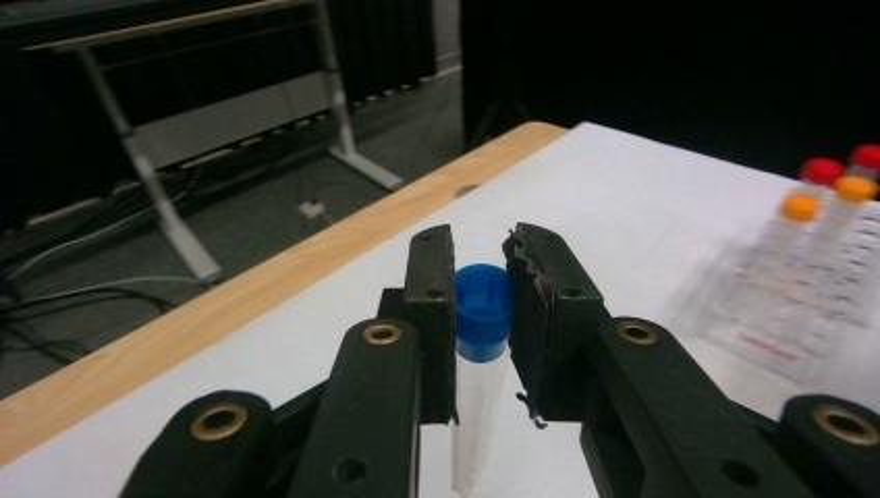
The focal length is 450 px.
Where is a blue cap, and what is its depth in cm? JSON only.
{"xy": [484, 295], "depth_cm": 9.3}
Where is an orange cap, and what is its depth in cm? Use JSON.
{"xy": [856, 189], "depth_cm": 31.7}
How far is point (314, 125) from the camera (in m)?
2.327
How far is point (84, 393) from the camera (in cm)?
38.6
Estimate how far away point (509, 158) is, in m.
0.668
